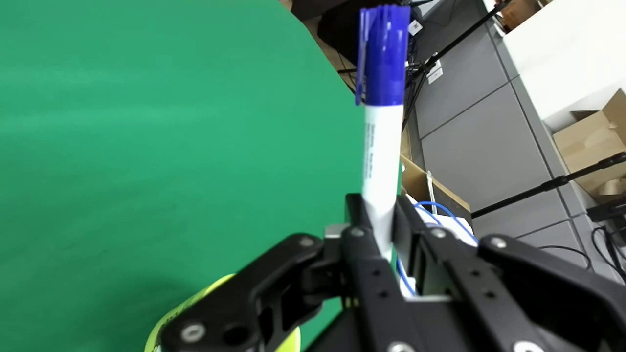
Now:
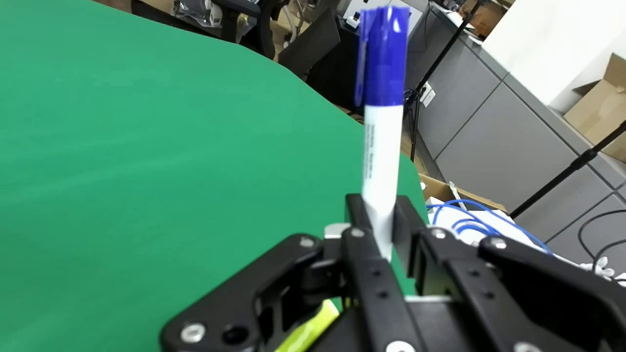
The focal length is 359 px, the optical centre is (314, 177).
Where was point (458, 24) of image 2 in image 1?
[488, 9]
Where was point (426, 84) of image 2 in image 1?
[437, 61]
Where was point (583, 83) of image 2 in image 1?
[582, 108]
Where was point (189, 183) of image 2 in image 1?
[188, 142]
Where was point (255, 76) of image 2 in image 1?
[275, 30]
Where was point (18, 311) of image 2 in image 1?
out of view
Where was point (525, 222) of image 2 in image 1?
[483, 222]
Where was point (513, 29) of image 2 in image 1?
[539, 31]
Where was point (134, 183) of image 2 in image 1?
[134, 133]
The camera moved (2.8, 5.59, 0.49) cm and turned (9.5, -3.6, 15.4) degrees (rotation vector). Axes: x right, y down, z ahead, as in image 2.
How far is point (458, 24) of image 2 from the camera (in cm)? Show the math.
Match in image 1: (488, 9)
Lens distortion: small
Corrected for the turn = (488, 9) rotated by (-9.5, 3.6, -15.4) degrees = (461, 32)
Disparity in y = 32 - 24 = 8 px, too small to triangulate
Depth by eye ≈ 277.0 cm
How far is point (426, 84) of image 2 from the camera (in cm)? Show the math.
Match in image 1: (437, 61)
Lens distortion: small
Corrected for the turn = (437, 61) rotated by (-9.5, 3.6, -15.4) degrees = (429, 91)
Disparity in y = 91 - 84 = 7 px, too small to triangulate
Depth by eye ≈ 313.3 cm
